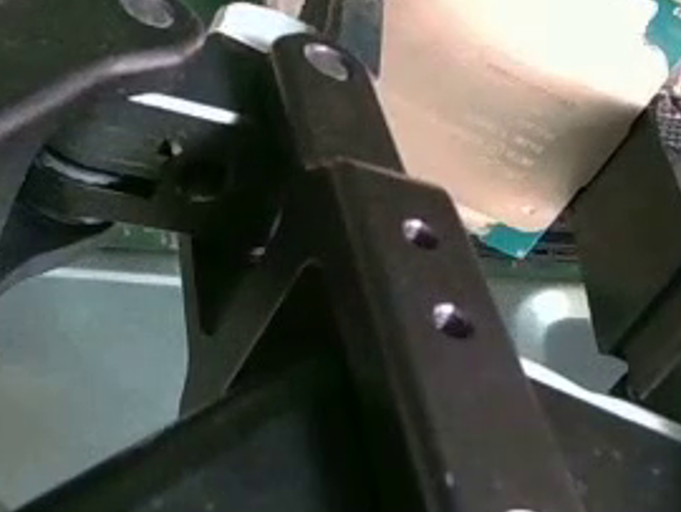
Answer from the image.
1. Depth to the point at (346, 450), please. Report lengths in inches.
The estimated depth of the point at (346, 450) from the camera is 2.9 in.
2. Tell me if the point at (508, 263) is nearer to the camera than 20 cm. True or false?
False.
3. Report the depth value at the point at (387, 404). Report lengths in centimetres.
From where the picture was taken, the point at (387, 404) is about 7.2 cm away.
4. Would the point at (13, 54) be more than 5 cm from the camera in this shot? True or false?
True.
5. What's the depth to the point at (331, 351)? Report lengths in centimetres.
The depth of the point at (331, 351) is 8.2 cm.
